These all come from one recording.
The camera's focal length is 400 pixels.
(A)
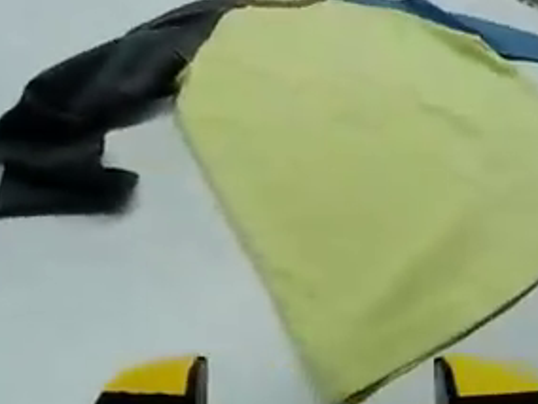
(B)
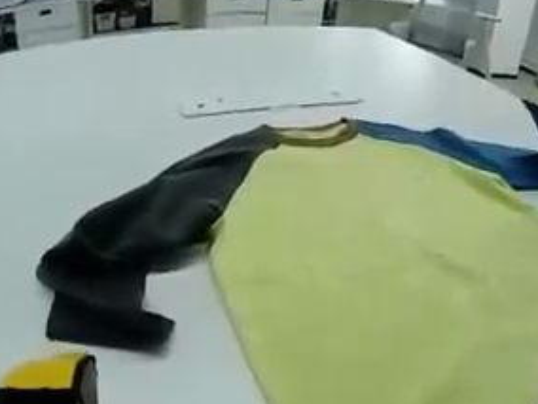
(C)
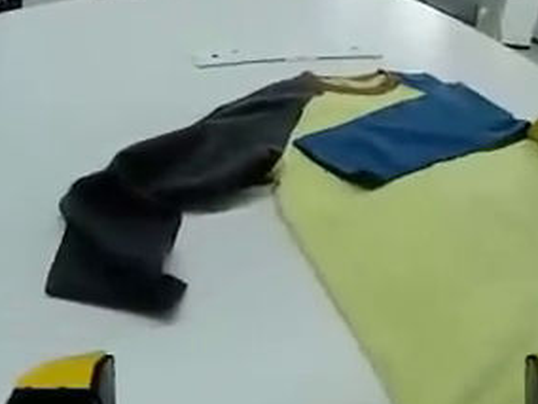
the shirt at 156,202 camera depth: 0.289 meters
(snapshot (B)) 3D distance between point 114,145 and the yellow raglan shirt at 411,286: 0.385 meters
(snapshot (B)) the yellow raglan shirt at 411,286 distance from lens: 0.298 meters
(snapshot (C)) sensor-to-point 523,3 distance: 3.275 meters
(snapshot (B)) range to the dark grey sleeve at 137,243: 0.310 meters
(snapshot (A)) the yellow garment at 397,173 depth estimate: 0.243 meters
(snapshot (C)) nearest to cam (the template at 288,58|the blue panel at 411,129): The blue panel
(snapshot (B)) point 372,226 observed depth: 0.357 meters
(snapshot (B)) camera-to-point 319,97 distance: 0.631 meters
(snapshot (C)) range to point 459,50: 0.673 meters
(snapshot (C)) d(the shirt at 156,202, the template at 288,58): 0.355 meters
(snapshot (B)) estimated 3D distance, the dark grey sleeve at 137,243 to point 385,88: 0.553 meters
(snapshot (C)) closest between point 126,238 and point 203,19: Point 126,238
